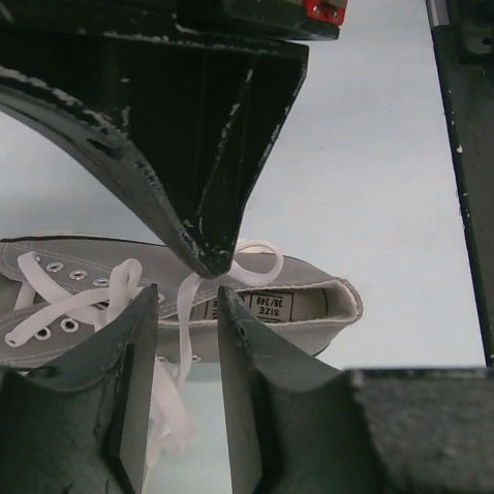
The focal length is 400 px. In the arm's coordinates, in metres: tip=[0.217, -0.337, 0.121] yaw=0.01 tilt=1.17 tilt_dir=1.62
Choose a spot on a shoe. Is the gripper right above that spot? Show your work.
Shoe: at (14, 302)
Going straight down, the gripper lands at: (198, 316)
Gap right in the image ≈ -0.104 m
Gap up in the image ≈ 0.012 m
Image right, in the arm's axes = (cos(yaw), sin(yaw)) = (cos(0.01), sin(0.01)) = (1.000, 0.010)
Image up, in the arm's axes = (-sin(yaw), cos(yaw)) = (-0.010, 1.000)
Move = gap right × image right + gap up × image up = -0.104 × (1.000, 0.010) + 0.012 × (-0.010, 1.000) = (-0.104, 0.011) m
New position = tip + move = (0.217, -0.337) + (-0.104, 0.011) = (0.113, -0.326) m
Length of the move = √((-0.104)² + 0.011²) = 0.105 m
Lined up (within 0.02 m)? 0.105 ≥ 0.02, so no
